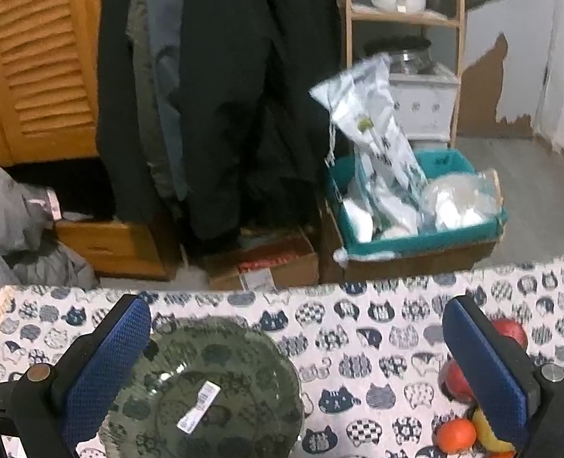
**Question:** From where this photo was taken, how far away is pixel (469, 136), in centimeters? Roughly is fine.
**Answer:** roughly 168 cm

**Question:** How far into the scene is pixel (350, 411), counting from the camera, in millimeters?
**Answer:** roughly 357 mm

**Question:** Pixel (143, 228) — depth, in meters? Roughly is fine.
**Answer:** roughly 0.87 m

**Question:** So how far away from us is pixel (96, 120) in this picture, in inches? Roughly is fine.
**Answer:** roughly 27 in

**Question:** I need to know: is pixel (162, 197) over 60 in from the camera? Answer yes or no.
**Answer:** no

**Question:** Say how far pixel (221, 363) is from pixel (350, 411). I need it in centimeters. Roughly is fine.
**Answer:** roughly 18 cm

